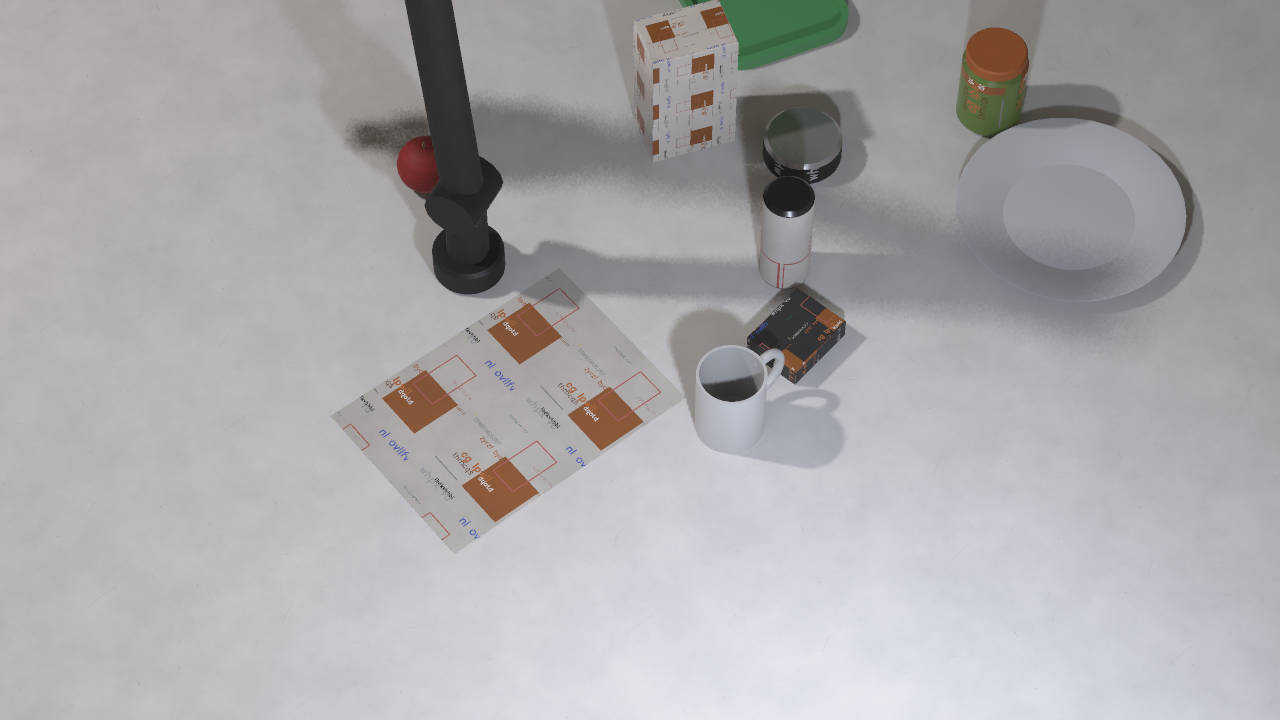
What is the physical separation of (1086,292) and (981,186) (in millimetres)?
173

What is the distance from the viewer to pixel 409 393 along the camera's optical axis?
3242mm

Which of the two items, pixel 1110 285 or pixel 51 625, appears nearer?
pixel 51 625

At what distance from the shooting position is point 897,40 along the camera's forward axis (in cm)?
350.5

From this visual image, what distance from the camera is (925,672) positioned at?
306.1 centimetres

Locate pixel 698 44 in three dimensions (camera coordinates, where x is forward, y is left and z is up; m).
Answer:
(3.287, -0.061, 0.328)

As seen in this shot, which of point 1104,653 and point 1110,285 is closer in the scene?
point 1104,653

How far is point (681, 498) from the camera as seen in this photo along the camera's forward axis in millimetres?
3172

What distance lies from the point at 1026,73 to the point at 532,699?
877mm

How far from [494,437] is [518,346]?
114mm

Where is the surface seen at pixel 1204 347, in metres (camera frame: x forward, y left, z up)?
(3.274, -0.585, 0.013)

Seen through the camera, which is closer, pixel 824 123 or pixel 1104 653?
pixel 1104 653

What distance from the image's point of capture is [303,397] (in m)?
3.240

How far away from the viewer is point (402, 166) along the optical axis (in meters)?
3.354

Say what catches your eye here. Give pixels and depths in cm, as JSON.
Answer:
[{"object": "can", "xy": [802, 144], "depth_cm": 337.9}, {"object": "jar", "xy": [992, 81], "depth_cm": 335.3}]

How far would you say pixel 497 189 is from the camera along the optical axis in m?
3.227

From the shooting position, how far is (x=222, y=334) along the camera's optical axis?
129.29 inches

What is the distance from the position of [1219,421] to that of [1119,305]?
17.0 cm
